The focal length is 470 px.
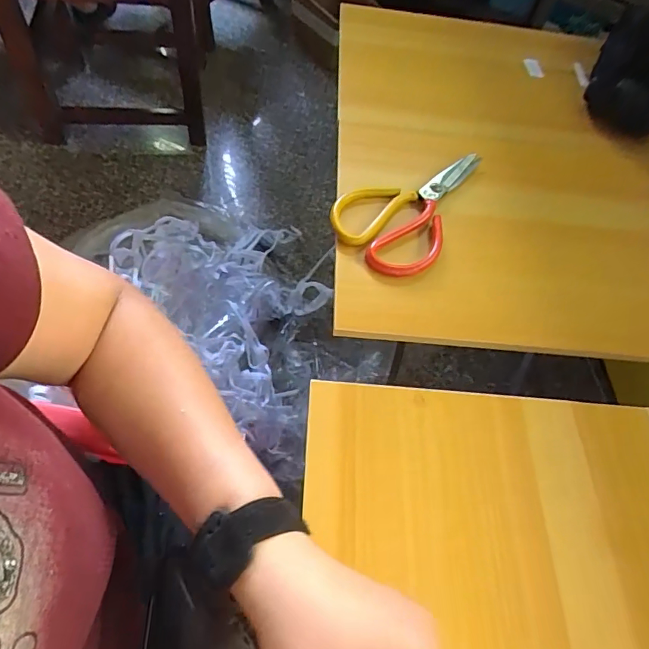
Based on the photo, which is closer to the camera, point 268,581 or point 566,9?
point 268,581

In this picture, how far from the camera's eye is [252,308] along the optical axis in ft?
2.92

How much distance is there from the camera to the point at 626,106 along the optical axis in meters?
0.61

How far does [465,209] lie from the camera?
1.676 feet

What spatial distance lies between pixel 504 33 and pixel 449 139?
288 millimetres

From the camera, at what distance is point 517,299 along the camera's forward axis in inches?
18.03

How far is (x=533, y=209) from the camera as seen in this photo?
52.0cm

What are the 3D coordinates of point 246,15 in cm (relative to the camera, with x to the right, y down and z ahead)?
(-25.1, -99.9, 150.8)

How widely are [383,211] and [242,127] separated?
35.78 inches

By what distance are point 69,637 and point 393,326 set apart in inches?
12.27

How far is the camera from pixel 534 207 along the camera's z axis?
20.51 inches

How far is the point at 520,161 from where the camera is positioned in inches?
21.65

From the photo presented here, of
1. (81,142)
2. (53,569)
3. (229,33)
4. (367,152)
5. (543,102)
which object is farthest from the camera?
(229,33)

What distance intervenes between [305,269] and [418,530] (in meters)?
0.78

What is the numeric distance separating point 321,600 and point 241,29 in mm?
1654

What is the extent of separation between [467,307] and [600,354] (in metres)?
0.13

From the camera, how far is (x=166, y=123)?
1.18 meters

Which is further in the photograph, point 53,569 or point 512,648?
point 512,648

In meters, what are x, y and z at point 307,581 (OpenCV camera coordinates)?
(-0.009, 0.129, 0.234)

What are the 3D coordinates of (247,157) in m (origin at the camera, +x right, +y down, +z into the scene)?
(-0.198, -0.431, 1.206)

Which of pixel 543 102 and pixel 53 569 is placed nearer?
pixel 53 569

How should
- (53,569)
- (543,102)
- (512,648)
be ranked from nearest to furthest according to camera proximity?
(53,569) < (512,648) < (543,102)

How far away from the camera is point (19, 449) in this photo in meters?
0.22
